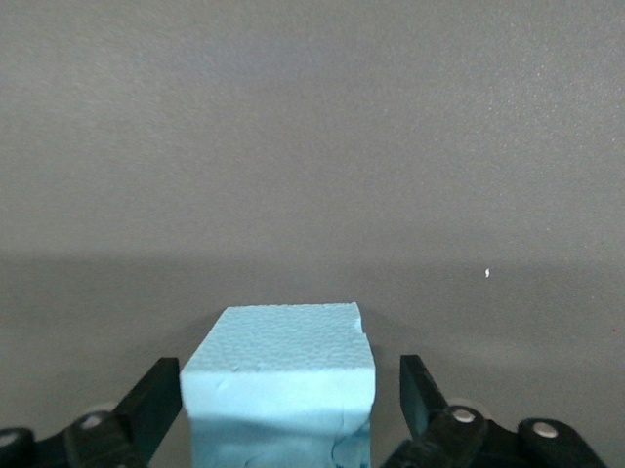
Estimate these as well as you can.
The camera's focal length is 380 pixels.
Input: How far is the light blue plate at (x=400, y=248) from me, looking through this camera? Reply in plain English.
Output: I don't see any light blue plate in this image.
Input: In this picture, how far from the camera is point (x=215, y=84)? Reply in plain English.
Output: The depth is 0.157 meters.
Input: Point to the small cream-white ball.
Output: This photo doesn't show any small cream-white ball.
